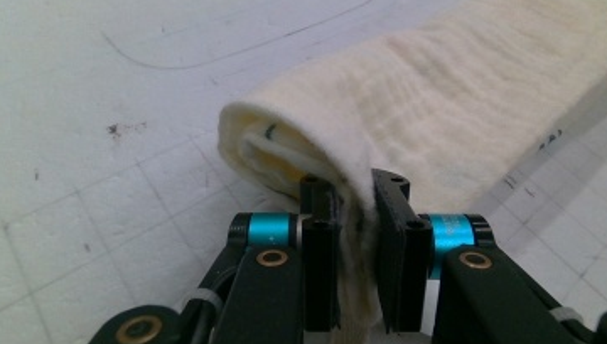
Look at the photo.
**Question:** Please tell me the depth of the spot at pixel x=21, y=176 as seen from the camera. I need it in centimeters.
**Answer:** 11.4 cm

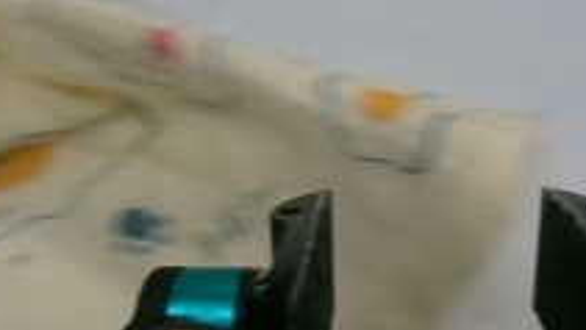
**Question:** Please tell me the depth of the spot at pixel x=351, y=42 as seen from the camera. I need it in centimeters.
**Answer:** 21.1 cm

